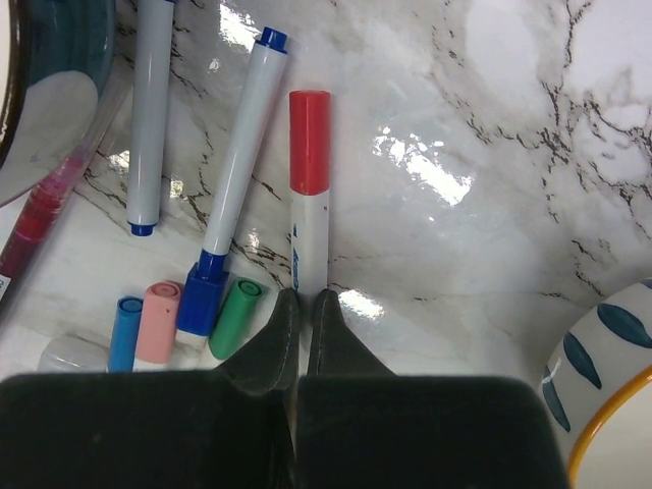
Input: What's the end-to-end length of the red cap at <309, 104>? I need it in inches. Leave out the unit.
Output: 1.2
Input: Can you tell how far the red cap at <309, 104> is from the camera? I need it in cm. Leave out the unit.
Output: 11.4
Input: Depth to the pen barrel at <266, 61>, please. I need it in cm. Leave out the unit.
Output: 11.4
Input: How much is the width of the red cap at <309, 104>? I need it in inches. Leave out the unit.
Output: 0.5
